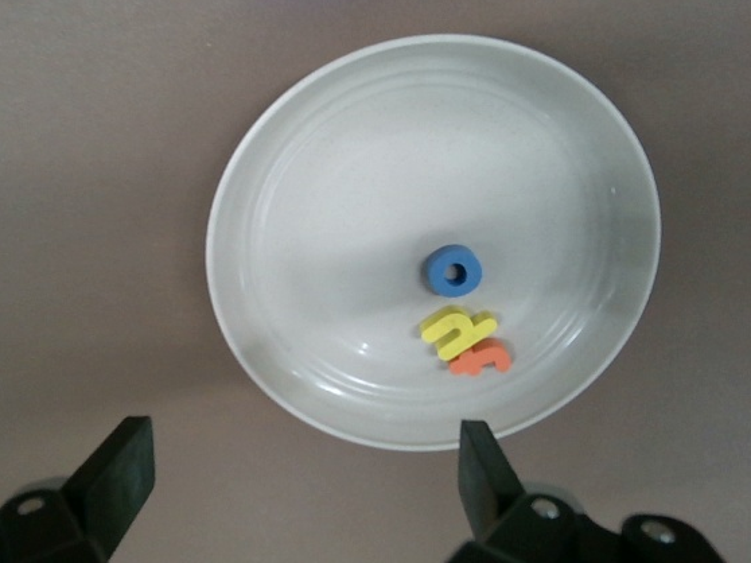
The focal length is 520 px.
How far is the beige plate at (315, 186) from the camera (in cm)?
22.1
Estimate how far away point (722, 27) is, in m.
0.21
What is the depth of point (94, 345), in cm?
27.4
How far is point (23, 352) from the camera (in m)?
0.28
